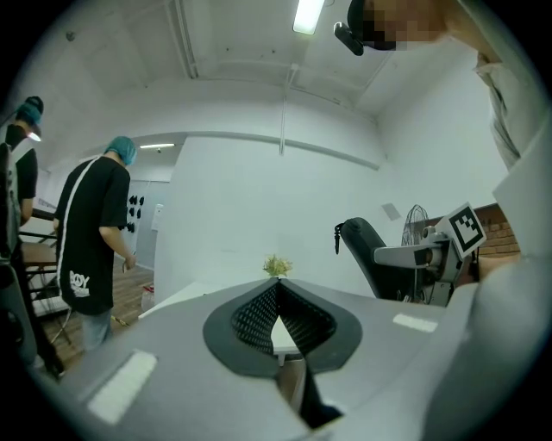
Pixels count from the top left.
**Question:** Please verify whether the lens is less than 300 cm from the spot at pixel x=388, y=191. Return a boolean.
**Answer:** True

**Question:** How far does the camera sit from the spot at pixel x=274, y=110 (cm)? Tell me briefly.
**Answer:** The z-distance from the camera to the spot at pixel x=274, y=110 is 122.8 cm.

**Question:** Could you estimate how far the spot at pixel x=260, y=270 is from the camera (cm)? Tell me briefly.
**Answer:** The spot at pixel x=260, y=270 has a depth from the camera of 98.2 cm.

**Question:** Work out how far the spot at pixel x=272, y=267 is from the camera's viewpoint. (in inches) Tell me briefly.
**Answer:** The spot at pixel x=272, y=267 appears at a camera distance of 28.8 in.

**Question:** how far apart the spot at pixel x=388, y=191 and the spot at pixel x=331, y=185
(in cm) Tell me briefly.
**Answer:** The distance from the spot at pixel x=388, y=191 to the spot at pixel x=331, y=185 is 85.3 cm.

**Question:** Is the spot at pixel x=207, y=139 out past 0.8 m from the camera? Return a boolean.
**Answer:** True

